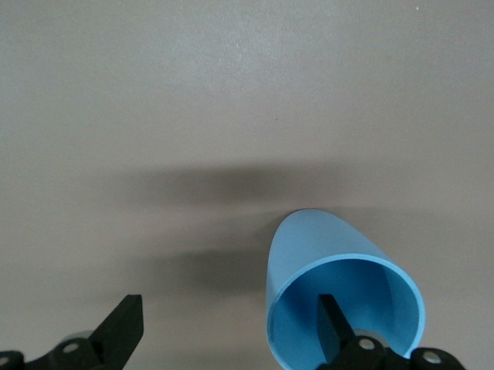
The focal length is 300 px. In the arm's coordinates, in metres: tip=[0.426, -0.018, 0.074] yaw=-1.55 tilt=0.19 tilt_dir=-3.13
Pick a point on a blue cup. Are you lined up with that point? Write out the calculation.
Blue cup: at (319, 256)
Where the gripper would land: (236, 235)
Gap right in the image ≈ 0.047 m
Gap up in the image ≈ 0.030 m, after correcting for the viewing angle (in raw pixels, the point is below the landing spot)
Image right, in the arm's axes = (cos(yaw), sin(yaw)) = (cos(-1.55), sin(-1.55)) = (0.021, -1.000)
Image up, in the arm's axes = (-sin(yaw), cos(yaw)) = (1.000, 0.021)
Move = gap right × image right + gap up × image up = 0.047 × (0.021, -1.000) + 0.030 × (1.000, 0.021) = (0.031, -0.046) m
New position = tip + move = (0.426, -0.018) + (0.031, -0.046) = (0.457, -0.064) m
Distance to move = √(0.031² + (-0.046)²) = 0.055 m
Lined up (within 0.02 m)? 0.055 ≥ 0.02, so no
